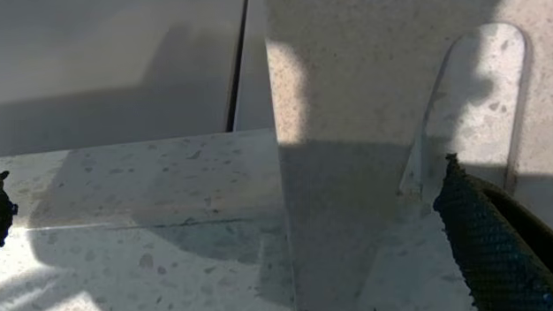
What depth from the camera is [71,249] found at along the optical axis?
144mm

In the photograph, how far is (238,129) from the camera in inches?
8.62

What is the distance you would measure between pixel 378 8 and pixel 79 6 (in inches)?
13.78

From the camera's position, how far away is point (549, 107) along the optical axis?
0.118 m

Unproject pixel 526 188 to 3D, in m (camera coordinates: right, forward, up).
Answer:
(0.050, 0.128, -0.007)

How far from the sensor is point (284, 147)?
0.124 meters

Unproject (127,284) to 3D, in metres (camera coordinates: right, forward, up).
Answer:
(-0.041, 0.149, -0.035)

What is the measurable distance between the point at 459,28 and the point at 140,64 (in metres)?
0.208

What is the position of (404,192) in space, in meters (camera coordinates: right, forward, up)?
(0.027, 0.129, -0.008)

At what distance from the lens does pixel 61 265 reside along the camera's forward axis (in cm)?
14.6

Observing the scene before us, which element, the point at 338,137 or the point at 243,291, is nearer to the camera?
the point at 338,137

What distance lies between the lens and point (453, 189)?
4.88 inches

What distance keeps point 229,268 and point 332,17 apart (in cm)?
6.8

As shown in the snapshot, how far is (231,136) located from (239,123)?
0.177ft

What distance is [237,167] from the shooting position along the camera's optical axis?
0.504 feet

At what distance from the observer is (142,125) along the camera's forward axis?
233 millimetres

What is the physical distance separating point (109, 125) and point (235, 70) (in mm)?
67

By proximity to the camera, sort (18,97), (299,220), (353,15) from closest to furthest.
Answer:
1. (353,15)
2. (299,220)
3. (18,97)

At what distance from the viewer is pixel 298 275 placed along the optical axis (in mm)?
141

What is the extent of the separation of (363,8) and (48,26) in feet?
1.069

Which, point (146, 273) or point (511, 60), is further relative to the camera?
point (146, 273)

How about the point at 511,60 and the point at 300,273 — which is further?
the point at 300,273

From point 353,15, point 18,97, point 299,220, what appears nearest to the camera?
point 353,15
